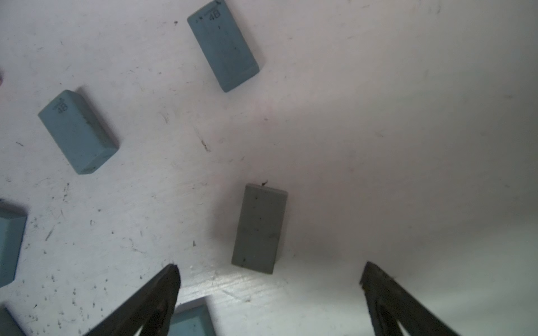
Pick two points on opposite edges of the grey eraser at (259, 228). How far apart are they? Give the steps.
True span ≈ 2.6 cm
Opposite edges: (238, 224), (281, 232)
Span in pixels = √((281 − 238)² + (232 − 224)²) = 44 px
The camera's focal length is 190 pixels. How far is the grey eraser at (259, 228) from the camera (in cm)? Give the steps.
Distance = focal length × true span ÷ span in pixels = 190 × 2.6 ÷ 44 = 11.2 cm
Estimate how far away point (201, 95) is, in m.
0.12
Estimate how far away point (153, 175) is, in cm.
12.1
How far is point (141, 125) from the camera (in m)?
0.12
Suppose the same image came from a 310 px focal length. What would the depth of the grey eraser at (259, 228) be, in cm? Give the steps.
Distance = focal length × true span ÷ span in pixels = 310 × 2.6 ÷ 44 = 18.3 cm
